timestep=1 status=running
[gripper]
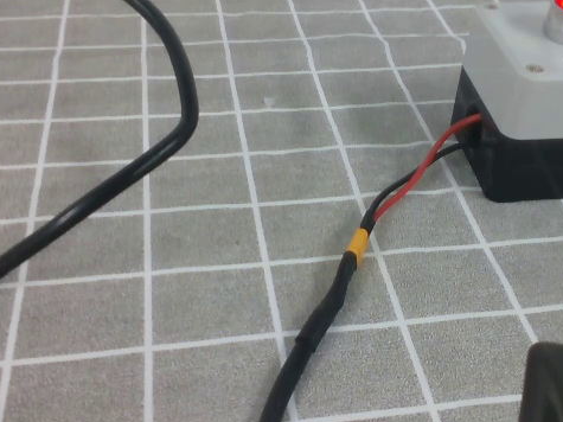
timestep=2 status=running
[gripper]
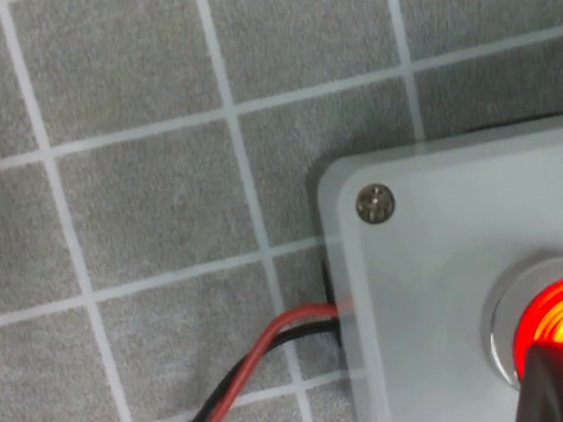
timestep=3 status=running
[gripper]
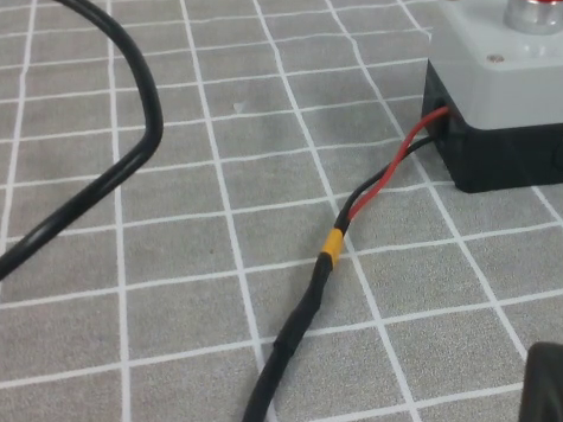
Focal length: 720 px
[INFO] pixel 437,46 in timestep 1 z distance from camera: 456 millimeters
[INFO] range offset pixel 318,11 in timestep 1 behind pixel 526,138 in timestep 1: 175 millimeters
